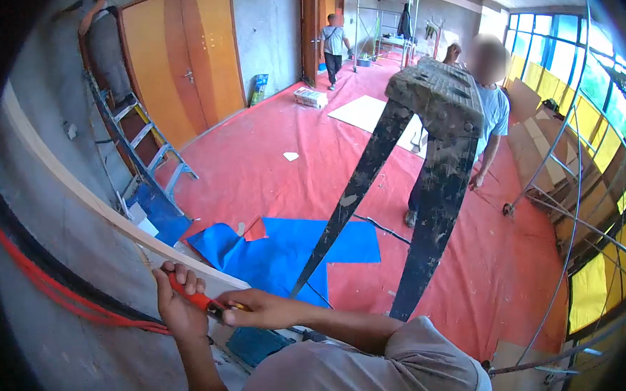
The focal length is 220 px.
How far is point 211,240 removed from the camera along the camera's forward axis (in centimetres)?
167.4

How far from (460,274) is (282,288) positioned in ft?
4.786

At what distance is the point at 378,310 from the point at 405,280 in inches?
40.19

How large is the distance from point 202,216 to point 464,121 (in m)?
2.148

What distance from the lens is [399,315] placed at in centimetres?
62.1

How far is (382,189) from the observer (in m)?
2.109

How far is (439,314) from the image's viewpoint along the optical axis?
1.263 m

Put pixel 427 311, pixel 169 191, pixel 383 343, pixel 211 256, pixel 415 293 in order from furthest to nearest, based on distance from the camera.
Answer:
pixel 169 191, pixel 211 256, pixel 427 311, pixel 415 293, pixel 383 343

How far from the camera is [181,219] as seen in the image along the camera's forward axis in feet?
6.215

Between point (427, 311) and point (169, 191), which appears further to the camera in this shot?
point (169, 191)

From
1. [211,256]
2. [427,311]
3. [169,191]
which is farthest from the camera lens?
[169,191]

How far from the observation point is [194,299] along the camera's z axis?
27.8 centimetres

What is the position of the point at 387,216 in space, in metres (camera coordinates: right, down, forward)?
(0.675, 0.194, 1.904)

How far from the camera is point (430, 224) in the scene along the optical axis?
14.21 inches

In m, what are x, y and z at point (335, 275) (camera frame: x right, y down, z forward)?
(0.162, 0.595, 1.535)

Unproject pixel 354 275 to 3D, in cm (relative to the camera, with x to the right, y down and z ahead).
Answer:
(30.8, 60.2, 154.0)

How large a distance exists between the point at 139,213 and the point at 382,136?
2.299 metres

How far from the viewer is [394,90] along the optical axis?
25.5cm

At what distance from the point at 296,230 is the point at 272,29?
11.240 feet

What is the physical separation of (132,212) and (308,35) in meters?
3.913

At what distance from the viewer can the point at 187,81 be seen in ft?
7.410

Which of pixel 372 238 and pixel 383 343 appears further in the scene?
pixel 372 238
